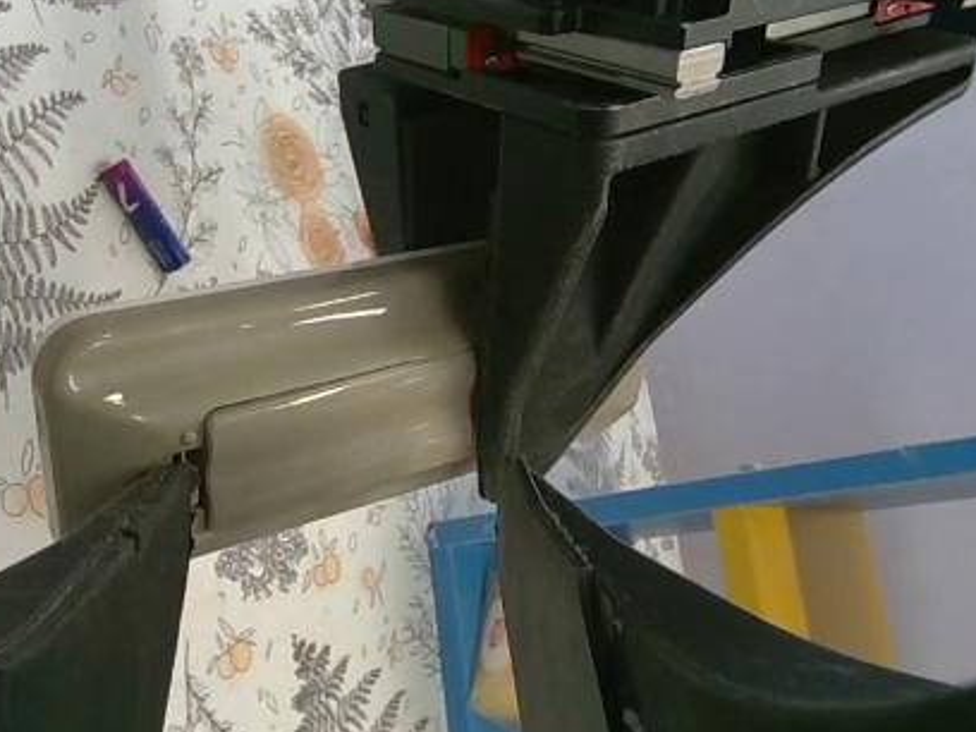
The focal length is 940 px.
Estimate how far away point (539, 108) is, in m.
0.137
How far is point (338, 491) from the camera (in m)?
0.163
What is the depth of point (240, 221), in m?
0.381
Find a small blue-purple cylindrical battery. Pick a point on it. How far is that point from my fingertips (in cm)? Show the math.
Where the fingertips would meet: at (343, 488), depth ≈ 14.9 cm
Small blue-purple cylindrical battery: at (120, 178), depth ≈ 32.7 cm
Forward = object depth - fingertip depth = 32.7 - 14.9 = 17.8 cm
Right of the fingertips ≈ -7.9 cm
Down from the fingertips ≈ -8.5 cm
Total distance = √(forward² + right² + down²) = √(17.8² + (-7.9)² + (-8.5)²) = 21.2 cm
